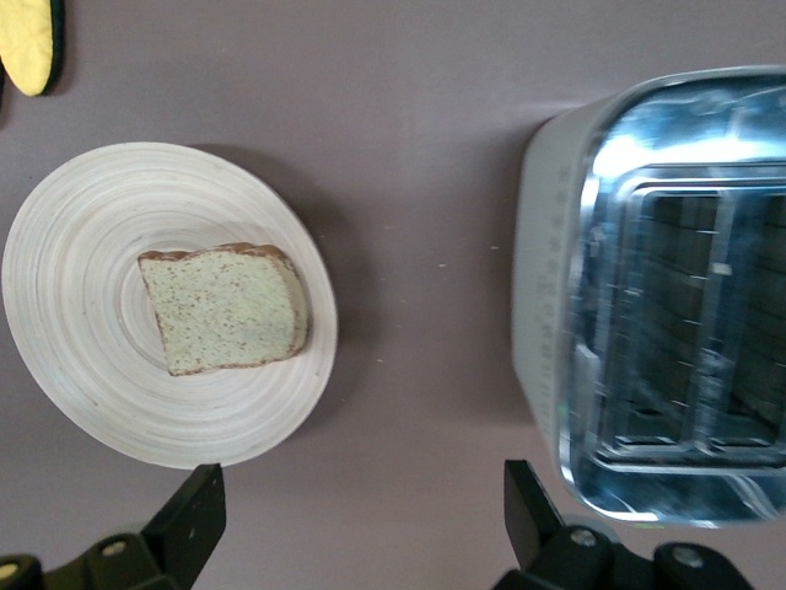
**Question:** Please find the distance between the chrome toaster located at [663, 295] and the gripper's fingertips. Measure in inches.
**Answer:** roughly 8.3 in

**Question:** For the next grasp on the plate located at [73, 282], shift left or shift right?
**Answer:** That's left.

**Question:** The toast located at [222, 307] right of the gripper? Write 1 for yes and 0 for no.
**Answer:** 0

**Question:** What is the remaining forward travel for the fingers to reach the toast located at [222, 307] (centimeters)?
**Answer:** It's 26.4 cm.

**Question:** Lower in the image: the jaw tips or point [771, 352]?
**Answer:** In the image, the jaw tips appear lower than point [771, 352].

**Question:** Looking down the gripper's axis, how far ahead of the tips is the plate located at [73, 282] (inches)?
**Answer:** The plate located at [73, 282] is 11.0 in ahead.

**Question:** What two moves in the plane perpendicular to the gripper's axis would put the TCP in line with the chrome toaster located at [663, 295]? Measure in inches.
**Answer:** Move the gripper 6.6 in to the right and 1.9 in up.

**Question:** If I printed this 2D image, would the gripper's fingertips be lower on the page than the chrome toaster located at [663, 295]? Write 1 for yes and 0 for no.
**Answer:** 1.

